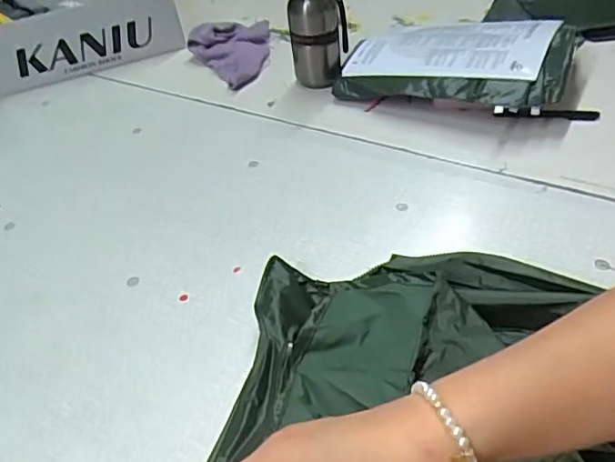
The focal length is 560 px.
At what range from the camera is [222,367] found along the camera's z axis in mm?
533

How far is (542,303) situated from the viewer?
1.633 ft

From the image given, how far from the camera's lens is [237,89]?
917 millimetres

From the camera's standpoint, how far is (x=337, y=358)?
1.588 feet

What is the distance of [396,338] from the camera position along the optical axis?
0.489 m

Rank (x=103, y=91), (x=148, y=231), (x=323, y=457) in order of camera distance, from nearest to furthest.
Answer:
(x=323, y=457) < (x=148, y=231) < (x=103, y=91)

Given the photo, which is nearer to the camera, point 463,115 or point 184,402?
point 184,402

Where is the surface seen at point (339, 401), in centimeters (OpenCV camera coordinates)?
(2.6, 14.0, 45.7)

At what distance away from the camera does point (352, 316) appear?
20.19 inches

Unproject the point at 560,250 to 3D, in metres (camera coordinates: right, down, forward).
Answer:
(0.268, 0.021, 0.590)

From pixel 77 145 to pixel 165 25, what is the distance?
0.313 metres

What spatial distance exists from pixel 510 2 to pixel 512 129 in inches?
17.04

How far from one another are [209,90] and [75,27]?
0.267m

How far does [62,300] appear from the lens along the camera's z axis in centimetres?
62.3

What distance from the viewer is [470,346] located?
45.4 centimetres

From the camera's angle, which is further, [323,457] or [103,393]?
[103,393]

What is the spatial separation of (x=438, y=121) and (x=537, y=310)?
1.182 ft

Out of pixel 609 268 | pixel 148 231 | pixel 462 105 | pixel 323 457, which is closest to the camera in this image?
pixel 323 457

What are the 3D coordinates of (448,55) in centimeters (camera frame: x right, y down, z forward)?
(20.6, -25.5, 81.4)

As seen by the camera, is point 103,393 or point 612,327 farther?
point 103,393

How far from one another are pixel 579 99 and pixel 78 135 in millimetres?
748

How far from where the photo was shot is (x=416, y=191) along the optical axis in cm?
68.6

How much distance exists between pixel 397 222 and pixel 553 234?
6.72 inches
